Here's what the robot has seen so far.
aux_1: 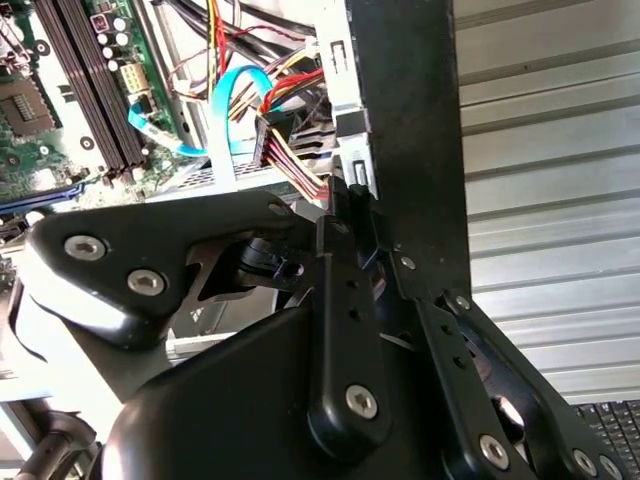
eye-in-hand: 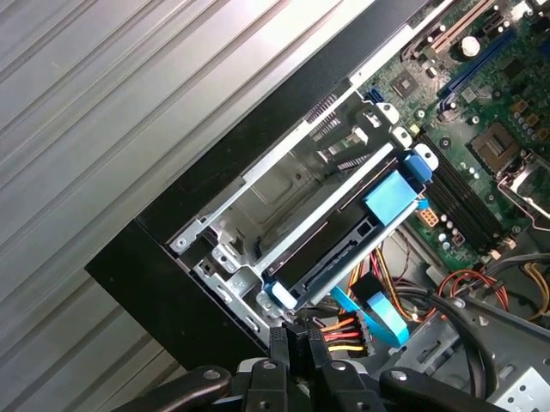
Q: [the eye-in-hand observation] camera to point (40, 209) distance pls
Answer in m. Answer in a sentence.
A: The camera is separated from point (40, 209) by 0.328 m.
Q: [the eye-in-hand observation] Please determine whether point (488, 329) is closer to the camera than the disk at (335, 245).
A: No
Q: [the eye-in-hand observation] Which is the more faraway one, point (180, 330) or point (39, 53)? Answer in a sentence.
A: Of point (180, 330) and point (39, 53), the more remote from the camera is point (39, 53).
